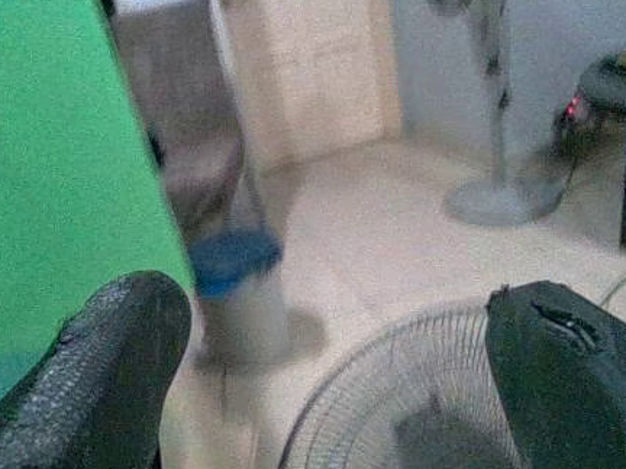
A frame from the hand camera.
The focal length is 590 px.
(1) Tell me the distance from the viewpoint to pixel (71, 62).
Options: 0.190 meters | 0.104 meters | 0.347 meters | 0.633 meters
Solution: 0.347 meters
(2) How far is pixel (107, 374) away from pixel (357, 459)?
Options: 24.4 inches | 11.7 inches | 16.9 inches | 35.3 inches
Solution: 24.4 inches
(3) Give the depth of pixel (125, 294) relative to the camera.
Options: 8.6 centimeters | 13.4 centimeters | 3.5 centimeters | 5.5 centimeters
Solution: 8.6 centimeters
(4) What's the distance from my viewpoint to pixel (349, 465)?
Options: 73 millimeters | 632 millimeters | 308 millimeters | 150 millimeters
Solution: 632 millimeters
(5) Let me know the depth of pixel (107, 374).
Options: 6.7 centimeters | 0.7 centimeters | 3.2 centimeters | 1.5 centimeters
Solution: 6.7 centimeters
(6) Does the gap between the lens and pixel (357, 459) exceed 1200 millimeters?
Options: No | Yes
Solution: No
